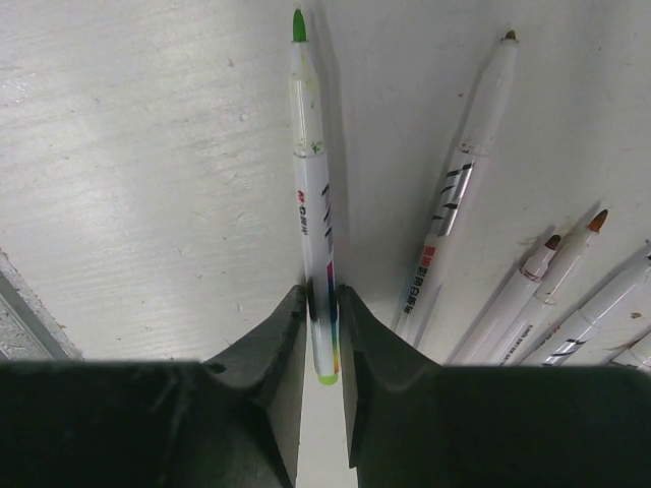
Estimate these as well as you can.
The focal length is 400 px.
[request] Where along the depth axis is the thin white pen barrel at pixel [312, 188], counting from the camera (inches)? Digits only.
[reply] 4.7
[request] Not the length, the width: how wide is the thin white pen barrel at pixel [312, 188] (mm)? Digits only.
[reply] 10
